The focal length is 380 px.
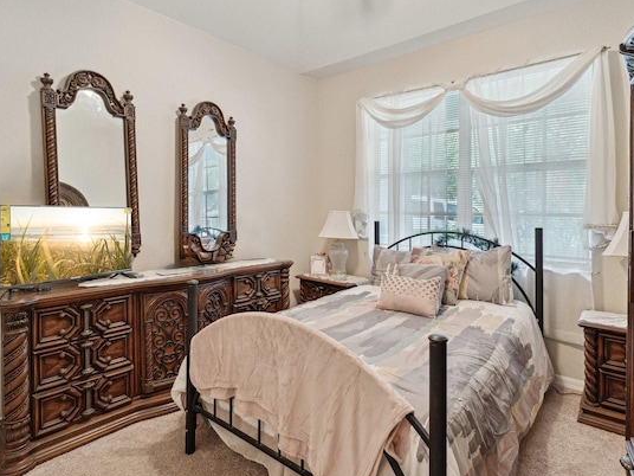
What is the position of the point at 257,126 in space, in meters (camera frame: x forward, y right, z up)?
(3.80, -0.60, 1.13)

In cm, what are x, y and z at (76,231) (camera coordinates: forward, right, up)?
(237, -152, 4)

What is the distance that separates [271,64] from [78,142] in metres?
2.12

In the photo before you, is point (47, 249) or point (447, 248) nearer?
point (47, 249)

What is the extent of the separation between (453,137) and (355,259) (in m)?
1.59

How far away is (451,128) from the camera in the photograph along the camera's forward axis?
3376 mm

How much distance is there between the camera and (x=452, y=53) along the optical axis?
3361 millimetres

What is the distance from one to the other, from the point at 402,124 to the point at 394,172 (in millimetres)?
447

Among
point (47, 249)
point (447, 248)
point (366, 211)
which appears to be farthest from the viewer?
point (366, 211)

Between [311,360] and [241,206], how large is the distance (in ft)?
8.29

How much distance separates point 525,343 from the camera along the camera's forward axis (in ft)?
7.49

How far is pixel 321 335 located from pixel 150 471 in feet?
4.36

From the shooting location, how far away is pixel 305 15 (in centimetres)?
321

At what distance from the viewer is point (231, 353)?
1738mm

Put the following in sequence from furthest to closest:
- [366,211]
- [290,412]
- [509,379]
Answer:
[366,211], [509,379], [290,412]

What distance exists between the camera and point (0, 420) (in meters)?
2.31

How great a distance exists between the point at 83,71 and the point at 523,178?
10.9ft

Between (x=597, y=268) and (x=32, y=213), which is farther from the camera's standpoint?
(x=597, y=268)

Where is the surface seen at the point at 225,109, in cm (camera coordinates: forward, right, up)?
(351, -85, 119)

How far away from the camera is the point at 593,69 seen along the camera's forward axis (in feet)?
8.71

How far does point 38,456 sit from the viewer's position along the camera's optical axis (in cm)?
199

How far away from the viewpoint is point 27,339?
6.57ft
